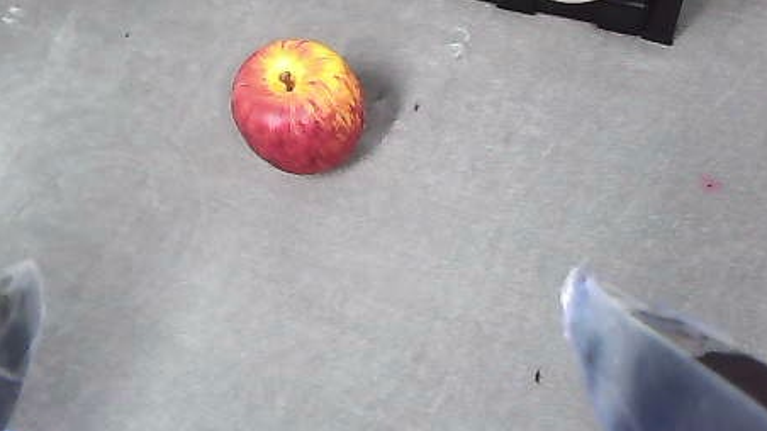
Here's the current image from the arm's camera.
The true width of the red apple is 7 cm.
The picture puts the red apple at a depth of 40 cm.
